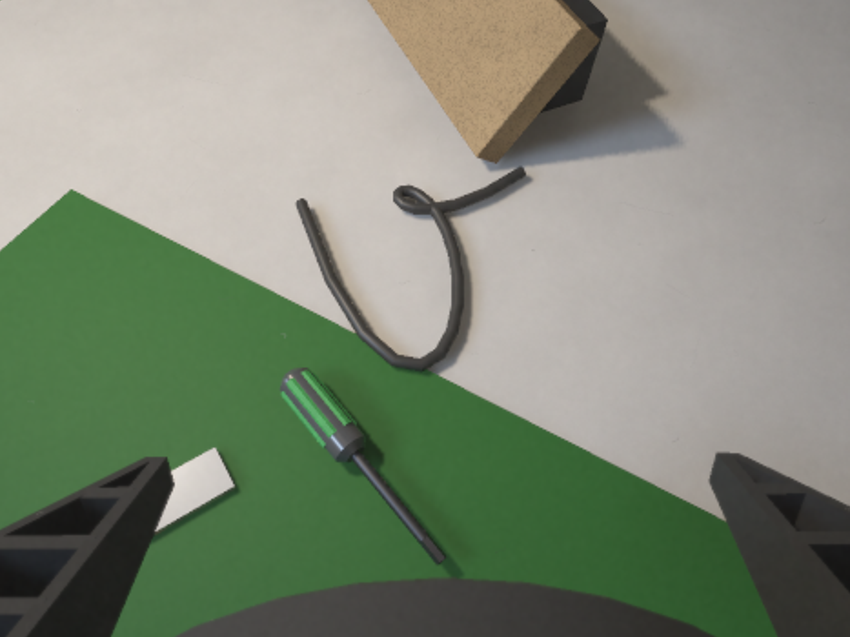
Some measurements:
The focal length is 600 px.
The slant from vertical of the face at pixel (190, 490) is 90°.
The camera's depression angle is 60°.
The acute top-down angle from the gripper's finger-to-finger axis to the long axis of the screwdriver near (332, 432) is 49°.
